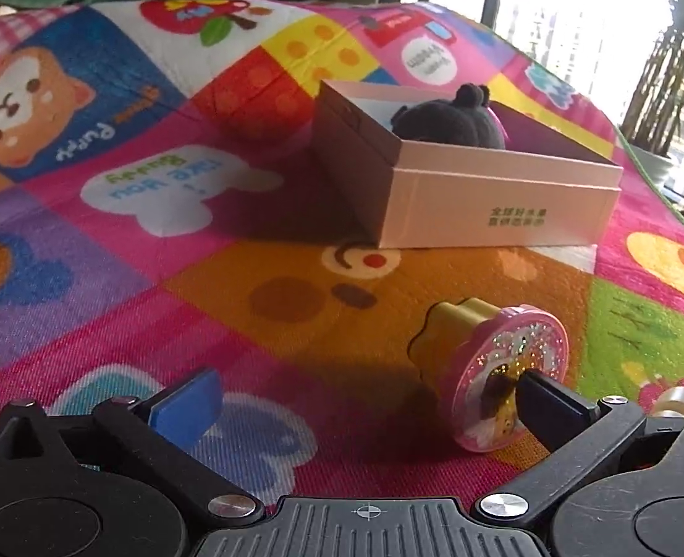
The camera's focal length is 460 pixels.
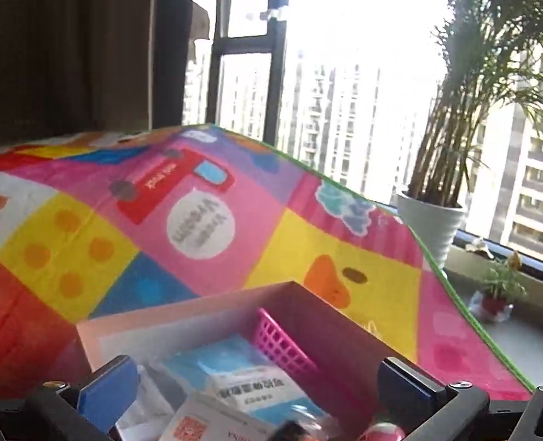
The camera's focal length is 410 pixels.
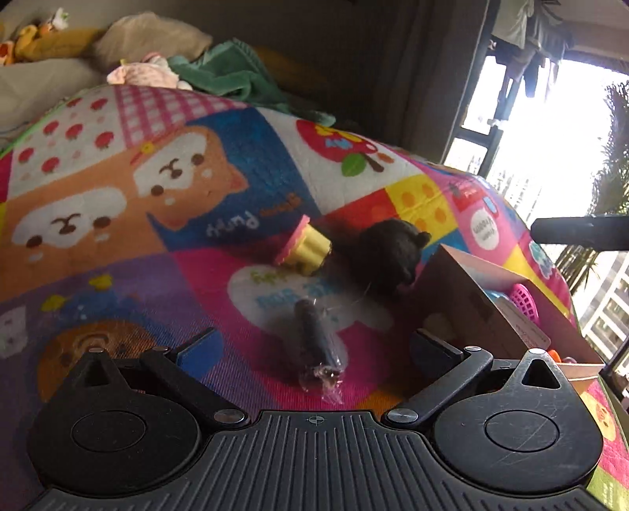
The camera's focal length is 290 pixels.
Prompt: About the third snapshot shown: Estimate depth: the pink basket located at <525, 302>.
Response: 31.5 centimetres

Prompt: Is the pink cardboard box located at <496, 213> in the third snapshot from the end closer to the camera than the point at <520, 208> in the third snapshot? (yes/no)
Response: yes

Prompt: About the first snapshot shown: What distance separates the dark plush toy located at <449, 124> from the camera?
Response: 26.1 centimetres

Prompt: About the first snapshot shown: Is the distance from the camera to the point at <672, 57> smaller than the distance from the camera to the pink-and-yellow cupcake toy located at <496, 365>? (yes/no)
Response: no

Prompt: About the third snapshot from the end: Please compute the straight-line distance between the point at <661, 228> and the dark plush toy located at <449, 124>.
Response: 31.4 centimetres

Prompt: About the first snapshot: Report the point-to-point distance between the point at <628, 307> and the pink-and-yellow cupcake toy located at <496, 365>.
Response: 18.2 centimetres

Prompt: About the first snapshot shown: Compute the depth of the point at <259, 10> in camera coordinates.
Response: 45.5 centimetres

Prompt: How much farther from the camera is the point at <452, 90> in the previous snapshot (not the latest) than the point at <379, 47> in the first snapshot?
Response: 113.1 centimetres

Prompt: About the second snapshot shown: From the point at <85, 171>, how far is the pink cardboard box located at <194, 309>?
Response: 21.5 centimetres

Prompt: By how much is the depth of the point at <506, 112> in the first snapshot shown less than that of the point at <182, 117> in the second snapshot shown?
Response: 63.8 centimetres

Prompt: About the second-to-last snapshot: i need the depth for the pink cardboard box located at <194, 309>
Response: 31.5 centimetres

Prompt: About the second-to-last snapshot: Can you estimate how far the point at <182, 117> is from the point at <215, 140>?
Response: 56.6 centimetres

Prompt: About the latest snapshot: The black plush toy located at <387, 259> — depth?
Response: 29.0 centimetres

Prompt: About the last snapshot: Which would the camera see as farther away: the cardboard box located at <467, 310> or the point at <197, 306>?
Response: the cardboard box located at <467, 310>

